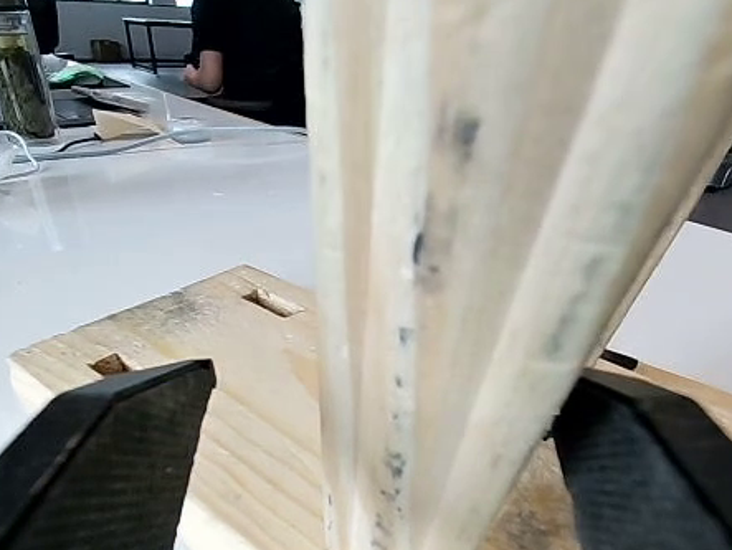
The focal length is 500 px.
Work out how far the spot at pixel (x=506, y=405) is from the camera's viewpoint. (Unit: centimetres) -> Approx. 7.1cm.
Which of the two, the spot at pixel (x=341, y=516) or the spot at pixel (x=480, y=390), is further from the camera? -> The spot at pixel (x=341, y=516).
Taking depth into account, what's the distance between the spot at pixel (x=50, y=420) and the spot at pixel (x=341, y=516)? (Unit: centimetres) -> Approx. 6.9cm.
Ranking the spot at pixel (x=15, y=203) and the spot at pixel (x=242, y=517) by distance from the camera, which comes out farther? -> The spot at pixel (x=15, y=203).
